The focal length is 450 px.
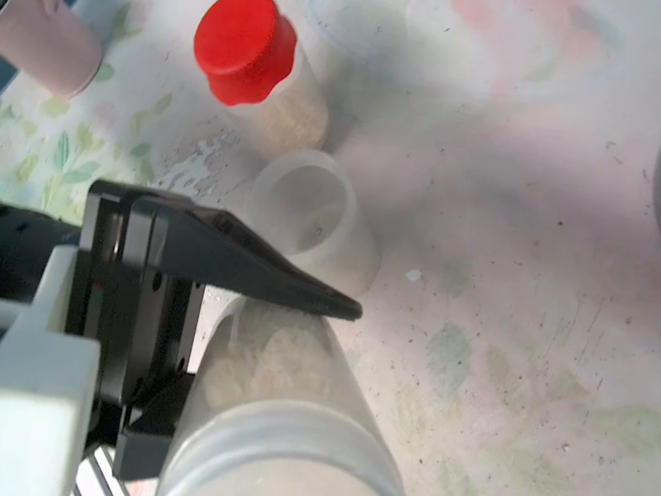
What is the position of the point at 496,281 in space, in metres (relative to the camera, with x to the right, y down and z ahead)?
(0.119, 0.025, 0.351)

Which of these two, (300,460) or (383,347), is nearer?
(300,460)

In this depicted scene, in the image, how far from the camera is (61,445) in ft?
0.263

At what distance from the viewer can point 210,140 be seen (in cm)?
45.8

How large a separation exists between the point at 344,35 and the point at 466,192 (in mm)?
192

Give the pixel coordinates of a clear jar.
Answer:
[289, 366]

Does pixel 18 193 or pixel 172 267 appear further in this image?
pixel 18 193

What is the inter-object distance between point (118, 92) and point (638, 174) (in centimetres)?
50.7

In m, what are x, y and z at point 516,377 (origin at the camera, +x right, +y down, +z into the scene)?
(0.127, 0.085, 0.329)

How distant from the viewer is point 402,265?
37.2cm

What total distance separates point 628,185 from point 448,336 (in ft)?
0.516

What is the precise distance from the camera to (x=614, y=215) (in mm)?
347

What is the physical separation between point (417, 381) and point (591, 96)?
239 millimetres

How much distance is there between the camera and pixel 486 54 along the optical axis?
40.8cm

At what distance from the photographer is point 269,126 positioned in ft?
1.161

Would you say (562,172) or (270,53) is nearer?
(270,53)

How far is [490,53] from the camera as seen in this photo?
0.407 meters

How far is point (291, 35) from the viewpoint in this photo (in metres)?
0.325
